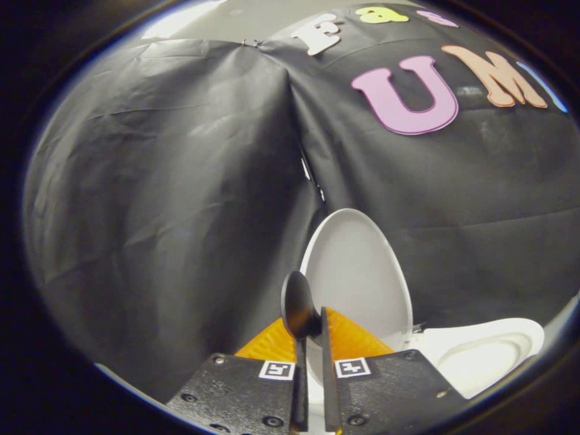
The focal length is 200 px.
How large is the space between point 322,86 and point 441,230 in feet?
2.153

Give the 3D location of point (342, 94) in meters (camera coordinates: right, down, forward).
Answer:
(0.149, -0.459, 0.489)

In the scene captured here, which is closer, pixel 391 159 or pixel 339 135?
pixel 391 159

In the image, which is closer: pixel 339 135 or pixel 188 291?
pixel 188 291

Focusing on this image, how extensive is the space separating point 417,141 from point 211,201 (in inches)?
20.70

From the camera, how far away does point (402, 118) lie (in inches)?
15.58

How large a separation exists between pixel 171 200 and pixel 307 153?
0.416 metres

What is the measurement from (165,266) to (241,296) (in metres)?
0.166

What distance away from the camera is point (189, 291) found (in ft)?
0.987

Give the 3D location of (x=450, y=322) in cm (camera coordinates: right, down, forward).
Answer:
(51.7, 40.8, 37.9)

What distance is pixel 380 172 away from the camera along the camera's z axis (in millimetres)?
481

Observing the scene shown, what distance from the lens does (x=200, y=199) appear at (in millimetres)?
374

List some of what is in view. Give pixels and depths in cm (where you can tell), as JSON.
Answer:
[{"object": "black spoon", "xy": [298, 308]}, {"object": "black cloth wall", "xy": [167, 181], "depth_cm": 35.9}]

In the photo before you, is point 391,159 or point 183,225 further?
point 391,159

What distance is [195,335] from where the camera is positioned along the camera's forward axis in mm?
266

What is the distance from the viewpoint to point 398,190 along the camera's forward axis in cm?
45.9

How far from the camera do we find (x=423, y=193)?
41.5 centimetres

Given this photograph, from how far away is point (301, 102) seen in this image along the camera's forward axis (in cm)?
57.3
